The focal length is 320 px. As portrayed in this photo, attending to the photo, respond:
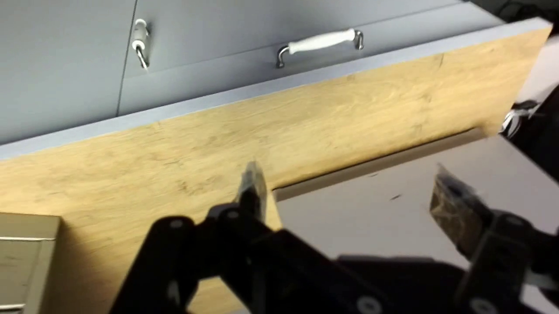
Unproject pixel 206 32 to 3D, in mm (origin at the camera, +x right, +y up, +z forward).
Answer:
(-128, 214, 543)

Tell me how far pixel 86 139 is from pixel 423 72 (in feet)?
1.43

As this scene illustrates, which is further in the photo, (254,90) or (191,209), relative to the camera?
(191,209)

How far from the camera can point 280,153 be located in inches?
18.39

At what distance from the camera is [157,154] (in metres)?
0.41

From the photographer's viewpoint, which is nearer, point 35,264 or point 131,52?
point 35,264

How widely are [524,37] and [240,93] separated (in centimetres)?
40.2

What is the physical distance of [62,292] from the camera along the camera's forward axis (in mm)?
542

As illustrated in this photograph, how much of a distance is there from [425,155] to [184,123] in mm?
384

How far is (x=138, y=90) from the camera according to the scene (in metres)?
0.45

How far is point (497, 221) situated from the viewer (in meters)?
0.12

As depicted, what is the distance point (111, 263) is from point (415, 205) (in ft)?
1.61

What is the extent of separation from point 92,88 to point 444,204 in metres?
0.47

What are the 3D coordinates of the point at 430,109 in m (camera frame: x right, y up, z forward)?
(0.230, 0.076, 0.495)

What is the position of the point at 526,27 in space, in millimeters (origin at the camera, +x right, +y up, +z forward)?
(342, 184, 449)

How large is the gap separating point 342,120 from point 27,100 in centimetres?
42.4

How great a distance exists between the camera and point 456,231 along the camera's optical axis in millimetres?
139

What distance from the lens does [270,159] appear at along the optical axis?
0.47 meters

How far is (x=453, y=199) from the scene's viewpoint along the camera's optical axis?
0.14 metres

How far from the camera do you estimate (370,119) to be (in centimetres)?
47.4
